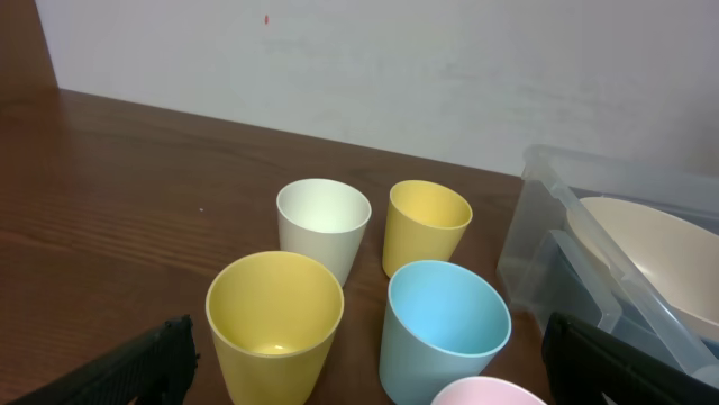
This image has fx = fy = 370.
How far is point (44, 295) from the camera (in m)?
0.28
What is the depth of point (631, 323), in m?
0.19
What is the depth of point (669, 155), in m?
0.55
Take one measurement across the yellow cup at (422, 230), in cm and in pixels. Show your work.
True span ≈ 6.4 cm
Opposite edges: (387, 226), (460, 235)
Apparent span = √((460 − 387)² + (235 − 226)²) = 74 px
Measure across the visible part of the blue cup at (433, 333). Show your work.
True span ≈ 7.4 cm
Opposite edges: (383, 328), (506, 342)
Apparent span = √((506 − 383)² + (342 − 328)²) = 124 px
